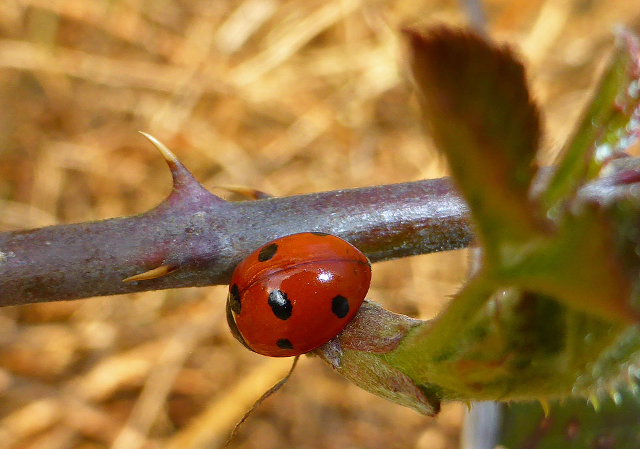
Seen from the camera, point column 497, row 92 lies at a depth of 4.1 cm.
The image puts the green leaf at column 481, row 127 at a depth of 4.1 cm.
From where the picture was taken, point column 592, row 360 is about 5.2 cm away.
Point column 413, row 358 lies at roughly 5.6 cm from the camera.
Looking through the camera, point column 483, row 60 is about 4.1 cm away.
